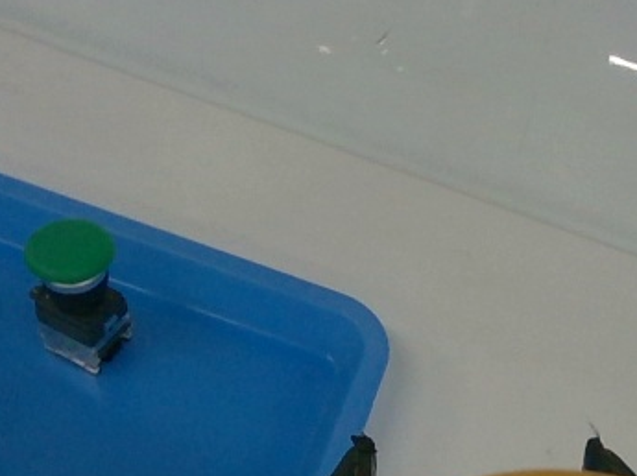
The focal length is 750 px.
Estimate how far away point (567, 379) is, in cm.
43.9
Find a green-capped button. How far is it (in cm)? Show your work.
Position in the image: (67, 251)
Opposite edges: (24, 252), (113, 252)
Span in the image = 113 - 24 = 89 px
Actual span ≈ 3.7 cm
Depth = focal length · actual span / span in the image = 750 · 3.7 / 89 = 31.2 cm
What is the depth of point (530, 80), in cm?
51.2
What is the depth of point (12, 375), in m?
0.36
